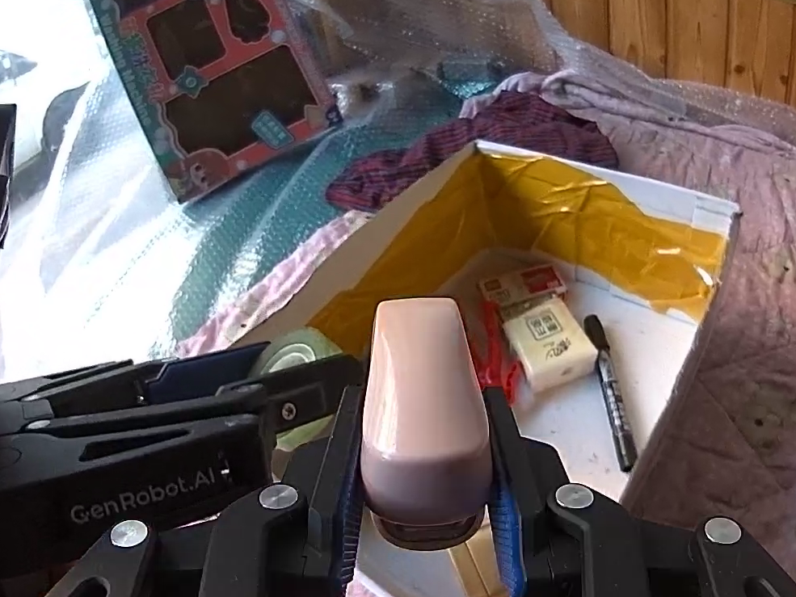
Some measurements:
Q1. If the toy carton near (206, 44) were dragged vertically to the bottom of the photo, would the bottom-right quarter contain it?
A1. No

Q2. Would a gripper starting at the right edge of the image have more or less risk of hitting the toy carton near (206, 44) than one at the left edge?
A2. Less

